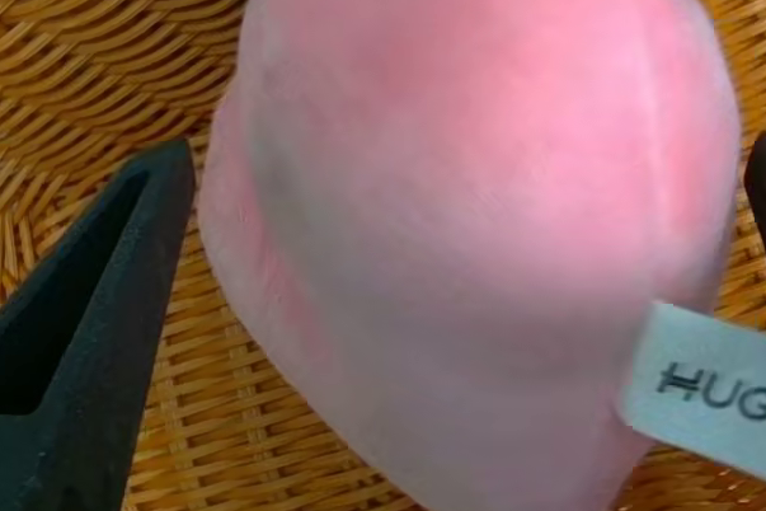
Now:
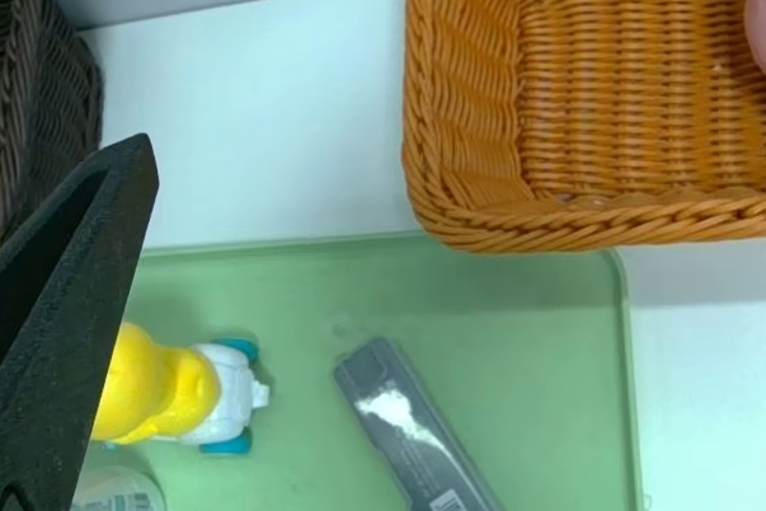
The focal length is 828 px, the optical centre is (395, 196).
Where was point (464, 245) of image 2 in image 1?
out of view
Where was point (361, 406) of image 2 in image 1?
out of view
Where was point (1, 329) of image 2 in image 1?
on the gripper
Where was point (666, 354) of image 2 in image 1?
out of view
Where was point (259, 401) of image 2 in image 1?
out of view
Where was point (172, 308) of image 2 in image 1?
out of view
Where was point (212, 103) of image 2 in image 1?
out of view
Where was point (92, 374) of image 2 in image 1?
on the gripper
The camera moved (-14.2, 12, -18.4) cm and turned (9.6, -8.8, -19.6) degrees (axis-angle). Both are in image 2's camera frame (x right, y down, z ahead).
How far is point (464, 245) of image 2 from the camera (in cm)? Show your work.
In image 1: out of view, so can't triangulate
Estimated depth ≈ 33.2 cm
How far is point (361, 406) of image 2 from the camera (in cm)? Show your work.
In image 1: out of view, so can't triangulate
Estimated depth ≈ 39.8 cm
